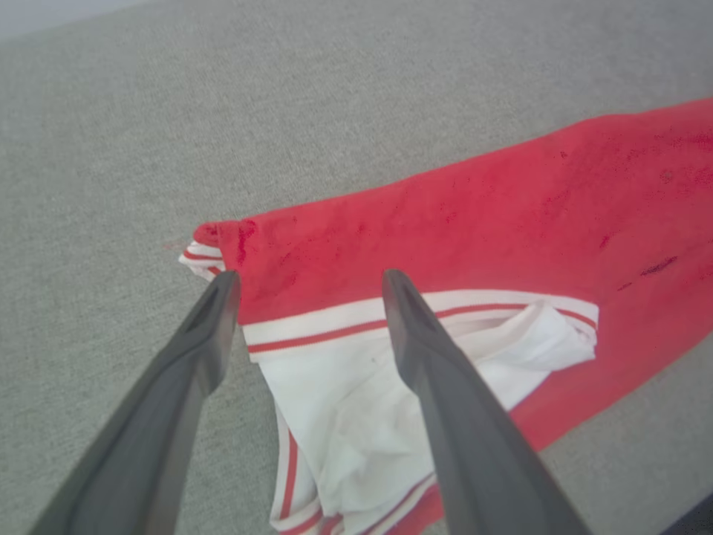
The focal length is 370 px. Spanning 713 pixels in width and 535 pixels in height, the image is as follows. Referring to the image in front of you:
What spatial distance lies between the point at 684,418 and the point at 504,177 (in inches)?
6.37

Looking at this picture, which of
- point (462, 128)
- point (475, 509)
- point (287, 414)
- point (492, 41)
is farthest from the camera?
point (492, 41)

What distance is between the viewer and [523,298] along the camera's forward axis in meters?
0.192

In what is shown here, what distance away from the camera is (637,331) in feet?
0.672

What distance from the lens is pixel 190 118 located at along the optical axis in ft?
0.759

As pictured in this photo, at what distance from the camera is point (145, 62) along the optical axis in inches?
10.04

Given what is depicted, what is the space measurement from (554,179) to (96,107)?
0.304 metres

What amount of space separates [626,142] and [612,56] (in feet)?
0.333

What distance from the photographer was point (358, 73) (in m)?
0.260

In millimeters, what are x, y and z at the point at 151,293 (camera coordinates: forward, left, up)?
(183, 107, -14)

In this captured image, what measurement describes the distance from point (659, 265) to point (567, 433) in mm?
111

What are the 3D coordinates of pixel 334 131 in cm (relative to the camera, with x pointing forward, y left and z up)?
(23.6, 1.4, 9.0)

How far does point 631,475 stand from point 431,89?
255mm

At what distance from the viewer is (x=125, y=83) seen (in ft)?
0.799

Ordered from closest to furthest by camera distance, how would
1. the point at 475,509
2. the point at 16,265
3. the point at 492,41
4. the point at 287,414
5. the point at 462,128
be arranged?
the point at 475,509 → the point at 287,414 → the point at 16,265 → the point at 462,128 → the point at 492,41

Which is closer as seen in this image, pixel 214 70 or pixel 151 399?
pixel 151 399

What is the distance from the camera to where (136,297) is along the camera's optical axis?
0.181 meters

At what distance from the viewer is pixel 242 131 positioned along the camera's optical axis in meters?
0.230

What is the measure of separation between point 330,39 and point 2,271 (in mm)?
269

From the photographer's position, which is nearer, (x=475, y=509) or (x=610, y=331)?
(x=475, y=509)

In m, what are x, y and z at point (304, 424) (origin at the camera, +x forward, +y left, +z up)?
(0.158, 0.022, -0.068)

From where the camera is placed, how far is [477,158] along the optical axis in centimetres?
23.0
